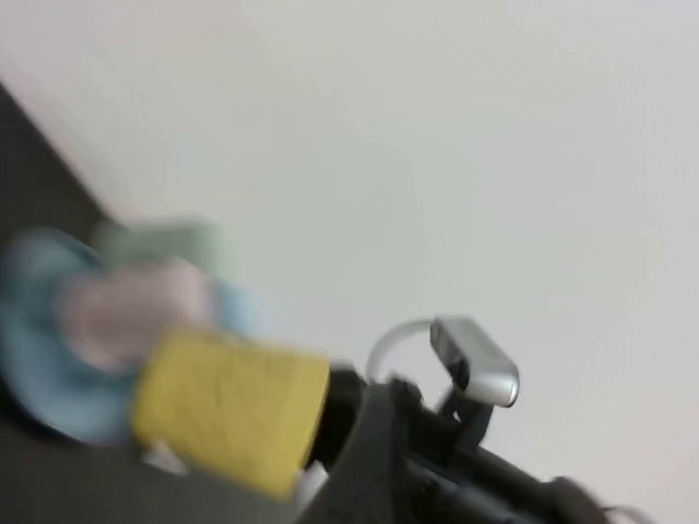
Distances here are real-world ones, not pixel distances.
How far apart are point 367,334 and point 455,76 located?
1.186 feet

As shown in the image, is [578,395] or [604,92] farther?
[578,395]

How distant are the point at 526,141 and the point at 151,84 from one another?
0.383 meters

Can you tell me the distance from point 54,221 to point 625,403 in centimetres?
77.7

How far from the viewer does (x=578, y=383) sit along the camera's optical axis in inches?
36.55

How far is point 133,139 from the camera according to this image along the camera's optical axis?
2.260 ft

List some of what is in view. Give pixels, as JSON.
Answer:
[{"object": "pale pink cup", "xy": [132, 311]}]

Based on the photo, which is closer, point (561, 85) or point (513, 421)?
point (561, 85)

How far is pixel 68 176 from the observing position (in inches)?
28.00

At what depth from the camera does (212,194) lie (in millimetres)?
728

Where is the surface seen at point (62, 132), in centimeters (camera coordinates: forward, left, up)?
(68.4, 29.5, 13.9)

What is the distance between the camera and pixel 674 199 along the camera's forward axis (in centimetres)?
74.4

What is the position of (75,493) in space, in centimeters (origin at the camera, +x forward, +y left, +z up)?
(55.2, 22.7, -18.6)

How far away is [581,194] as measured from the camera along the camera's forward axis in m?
0.735

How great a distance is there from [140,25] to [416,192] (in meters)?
0.322

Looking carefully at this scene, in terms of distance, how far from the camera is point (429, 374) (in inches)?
36.64

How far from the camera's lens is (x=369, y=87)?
2.149 feet
